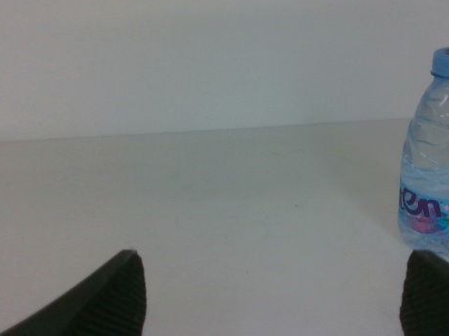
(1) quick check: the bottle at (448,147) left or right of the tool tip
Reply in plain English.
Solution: Right.
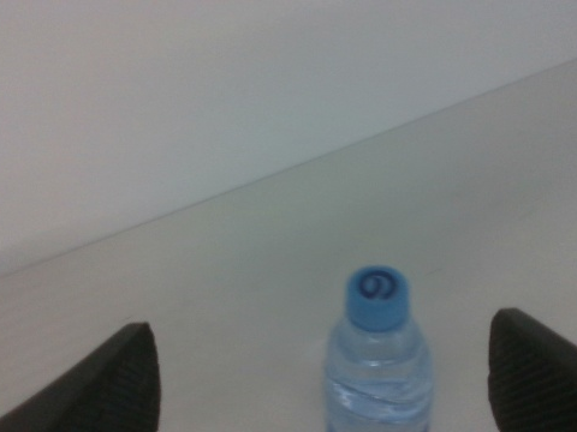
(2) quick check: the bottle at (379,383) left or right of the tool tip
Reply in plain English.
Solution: Right.
